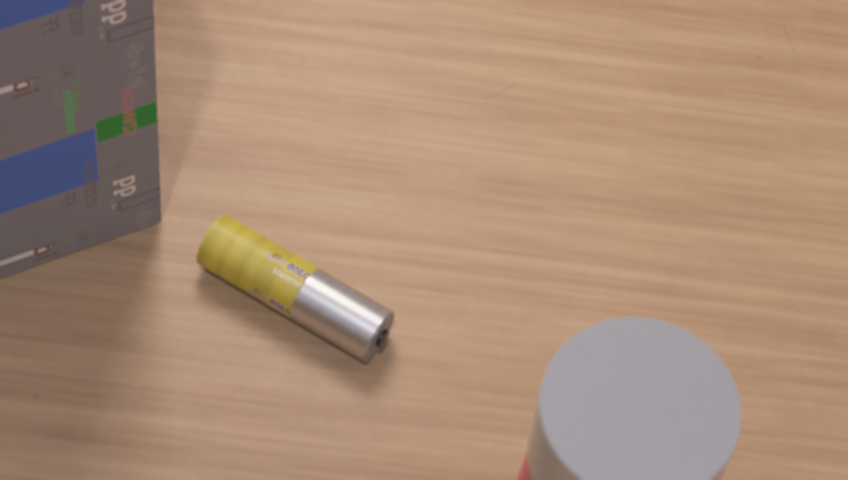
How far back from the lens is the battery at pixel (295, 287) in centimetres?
63.3 centimeters.

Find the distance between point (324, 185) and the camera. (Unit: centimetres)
66.4 centimeters.

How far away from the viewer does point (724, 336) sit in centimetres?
65.0 centimeters.

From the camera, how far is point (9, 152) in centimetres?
59.6 centimeters.

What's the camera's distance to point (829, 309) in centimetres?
65.6 centimeters.

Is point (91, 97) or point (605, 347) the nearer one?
Point (605, 347).

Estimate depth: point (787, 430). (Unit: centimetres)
63.8 centimeters.

